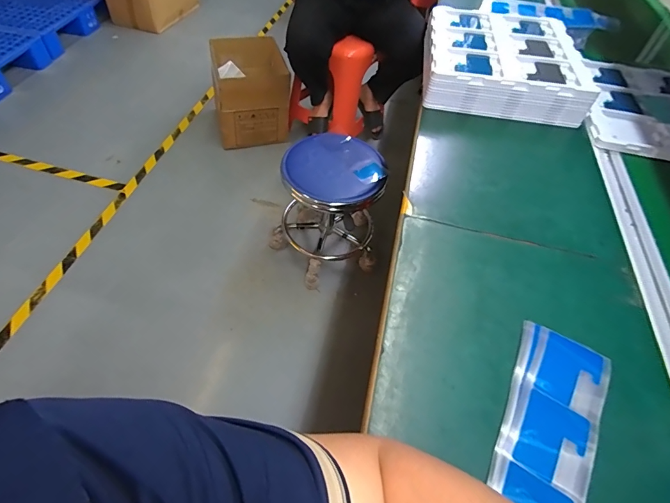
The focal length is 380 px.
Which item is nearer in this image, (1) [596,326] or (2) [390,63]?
(1) [596,326]

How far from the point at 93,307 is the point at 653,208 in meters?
1.375

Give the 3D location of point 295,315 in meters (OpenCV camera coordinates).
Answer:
(-0.125, 0.194, 1.199)

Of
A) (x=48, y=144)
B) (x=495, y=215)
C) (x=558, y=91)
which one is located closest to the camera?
(x=495, y=215)

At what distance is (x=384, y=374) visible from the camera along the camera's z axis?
0.417 m

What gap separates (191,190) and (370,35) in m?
0.929

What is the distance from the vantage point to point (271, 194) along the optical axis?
1.494m

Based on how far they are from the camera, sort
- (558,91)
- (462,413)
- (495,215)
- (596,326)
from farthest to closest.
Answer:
1. (558,91)
2. (495,215)
3. (596,326)
4. (462,413)

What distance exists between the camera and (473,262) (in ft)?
1.667

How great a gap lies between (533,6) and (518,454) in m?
0.960

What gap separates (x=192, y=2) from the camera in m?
2.243

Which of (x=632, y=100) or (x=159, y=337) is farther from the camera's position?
(x=159, y=337)

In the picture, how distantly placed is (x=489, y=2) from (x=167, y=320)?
1.272 metres

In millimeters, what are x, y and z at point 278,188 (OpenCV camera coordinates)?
(-236, -264, 1552)

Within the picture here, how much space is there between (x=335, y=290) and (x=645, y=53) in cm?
116.0

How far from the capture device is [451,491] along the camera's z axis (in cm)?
26.5

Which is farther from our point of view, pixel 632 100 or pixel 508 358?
pixel 632 100

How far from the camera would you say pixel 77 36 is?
1980 mm

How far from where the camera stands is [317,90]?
1.466 metres

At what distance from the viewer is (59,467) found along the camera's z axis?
144mm

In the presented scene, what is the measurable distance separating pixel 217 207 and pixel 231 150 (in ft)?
0.925

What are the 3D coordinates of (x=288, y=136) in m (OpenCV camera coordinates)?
(-0.217, -0.528, 1.702)

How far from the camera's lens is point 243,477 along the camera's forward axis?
0.683 ft
